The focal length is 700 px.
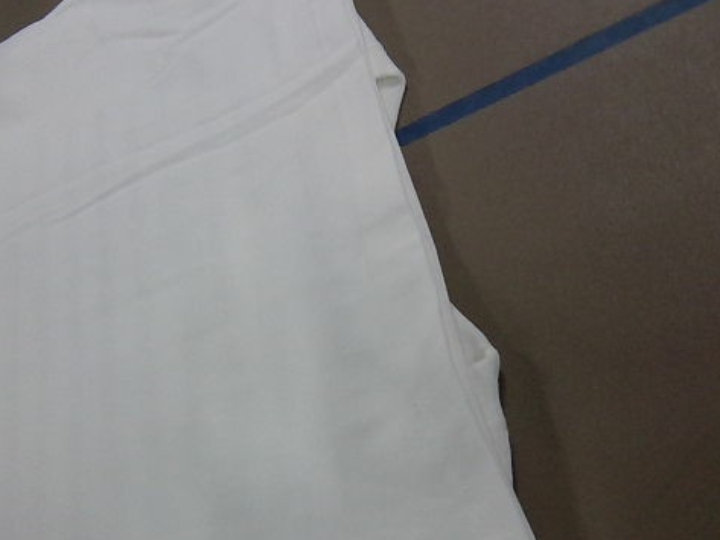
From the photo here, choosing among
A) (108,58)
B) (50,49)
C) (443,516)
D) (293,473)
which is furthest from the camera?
(50,49)

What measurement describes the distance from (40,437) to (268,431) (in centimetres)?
13.6

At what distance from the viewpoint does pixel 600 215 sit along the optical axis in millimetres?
266

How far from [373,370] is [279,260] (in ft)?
0.242

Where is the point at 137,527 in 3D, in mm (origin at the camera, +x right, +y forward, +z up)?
(-97, 305, -112)

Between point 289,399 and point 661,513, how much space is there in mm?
144

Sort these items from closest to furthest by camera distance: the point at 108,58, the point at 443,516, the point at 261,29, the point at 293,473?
the point at 443,516
the point at 293,473
the point at 261,29
the point at 108,58

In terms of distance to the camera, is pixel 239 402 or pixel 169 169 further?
pixel 169 169

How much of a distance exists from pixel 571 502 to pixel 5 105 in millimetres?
442

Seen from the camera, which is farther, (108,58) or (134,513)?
(108,58)

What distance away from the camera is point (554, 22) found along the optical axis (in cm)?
30.6

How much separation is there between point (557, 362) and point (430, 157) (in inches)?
4.24

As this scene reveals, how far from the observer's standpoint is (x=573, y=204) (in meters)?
0.273

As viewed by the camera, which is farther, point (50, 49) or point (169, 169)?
point (50, 49)

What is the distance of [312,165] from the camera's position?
332 mm

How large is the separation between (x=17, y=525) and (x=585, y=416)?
0.269 meters

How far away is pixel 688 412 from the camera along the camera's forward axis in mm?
230

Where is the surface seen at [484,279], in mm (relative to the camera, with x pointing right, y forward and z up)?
(49, 278, -4)

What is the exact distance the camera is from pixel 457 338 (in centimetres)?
26.9

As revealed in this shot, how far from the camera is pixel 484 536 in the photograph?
0.241m

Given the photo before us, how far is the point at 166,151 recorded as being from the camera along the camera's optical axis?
1.270 ft

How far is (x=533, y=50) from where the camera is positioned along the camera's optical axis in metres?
0.306

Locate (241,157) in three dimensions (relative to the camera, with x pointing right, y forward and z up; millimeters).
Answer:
(-61, 358, 58)
